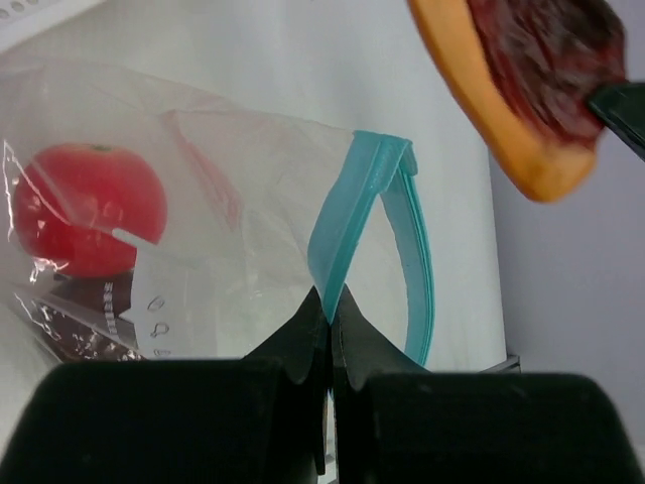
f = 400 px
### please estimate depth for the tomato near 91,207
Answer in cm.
25.7 cm

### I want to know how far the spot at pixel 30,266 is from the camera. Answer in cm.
26.1 cm

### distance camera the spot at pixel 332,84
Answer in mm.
494 mm

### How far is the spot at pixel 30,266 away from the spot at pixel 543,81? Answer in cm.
33.2 cm

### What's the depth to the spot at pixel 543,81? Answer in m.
0.203 m

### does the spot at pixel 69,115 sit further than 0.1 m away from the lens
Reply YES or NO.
YES

